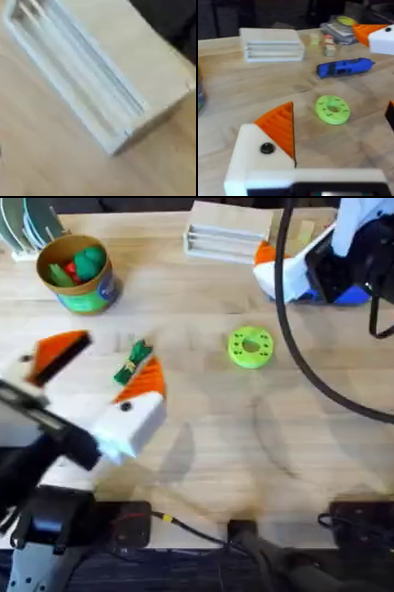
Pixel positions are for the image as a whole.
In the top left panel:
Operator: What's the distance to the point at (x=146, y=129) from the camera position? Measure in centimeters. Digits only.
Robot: 49.6
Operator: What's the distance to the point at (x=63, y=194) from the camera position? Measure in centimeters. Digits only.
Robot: 44.7
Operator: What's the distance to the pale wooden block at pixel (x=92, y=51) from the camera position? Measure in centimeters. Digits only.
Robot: 49.7
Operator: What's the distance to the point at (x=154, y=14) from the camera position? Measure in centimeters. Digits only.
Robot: 202.4
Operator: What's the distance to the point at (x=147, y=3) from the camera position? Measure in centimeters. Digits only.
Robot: 204.3
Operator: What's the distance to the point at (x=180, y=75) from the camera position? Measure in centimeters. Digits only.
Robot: 51.2
